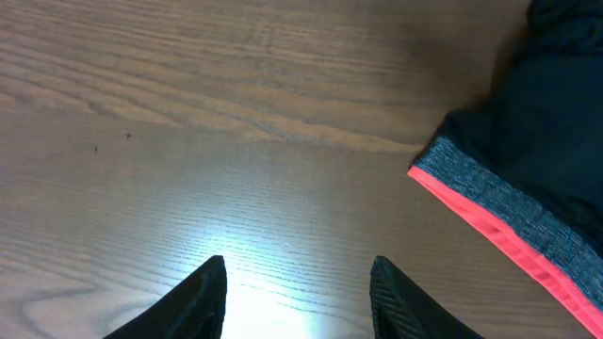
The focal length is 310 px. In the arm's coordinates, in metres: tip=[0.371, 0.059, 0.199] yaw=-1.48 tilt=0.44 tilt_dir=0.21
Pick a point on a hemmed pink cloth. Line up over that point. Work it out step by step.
Hemmed pink cloth: at (491, 226)
Going straight down, the gripper lands at: (310, 204)
Gap right in the picture ≈ 0.170 m
Gap up in the picture ≈ -0.017 m
Picture right, in the arm's axes = (cos(yaw), sin(yaw)) = (cos(-1.48), sin(-1.48)) = (0.091, -0.996)
Picture up, in the arm's axes = (-sin(yaw), cos(yaw)) = (0.996, 0.091)
Move = gap right * picture right + gap up * picture up = 0.170 * (0.091, -0.996) + (-0.017) * (0.996, 0.091) = (-0.001, -0.171) m
New position = tip + move = (0.371, 0.059) + (-0.001, -0.171) = (0.370, -0.112) m
Length of the move = sqrt((-0.001)^2 + (-0.171)^2) = 0.171 m
Already lined up (within 0.02 m)? 0.171 >= 0.02, so no
